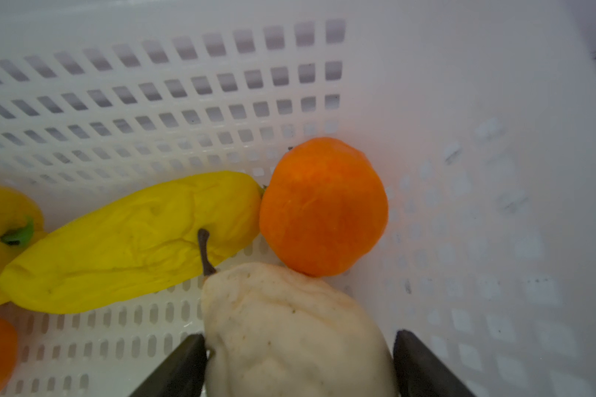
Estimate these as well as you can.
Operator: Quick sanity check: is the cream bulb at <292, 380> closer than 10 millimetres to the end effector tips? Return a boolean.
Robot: false
